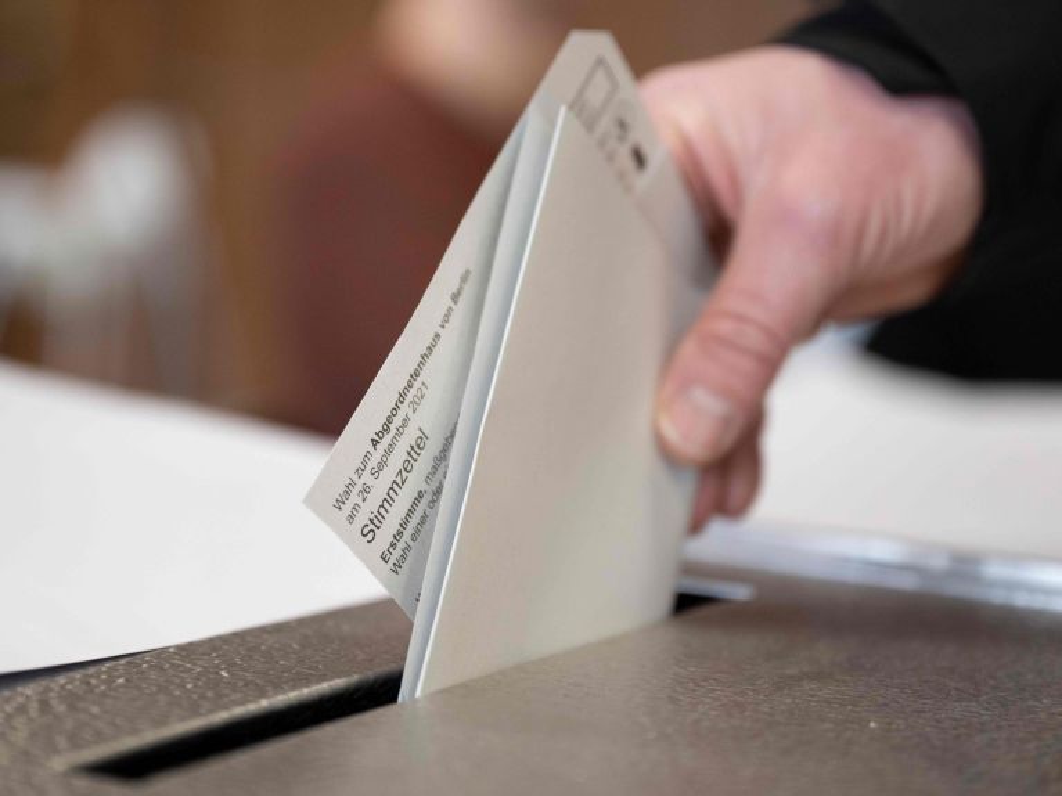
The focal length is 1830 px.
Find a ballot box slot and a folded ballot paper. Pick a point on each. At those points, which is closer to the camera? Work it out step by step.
Ballot box slot: pixel (247, 728), depth ≈ 44.6 cm
Folded ballot paper: pixel (533, 393), depth ≈ 49.4 cm
Depths: 44.6 < 49.4
Closer: ballot box slot
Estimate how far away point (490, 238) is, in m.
0.479
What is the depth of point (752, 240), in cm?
63.8
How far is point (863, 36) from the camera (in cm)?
67.5
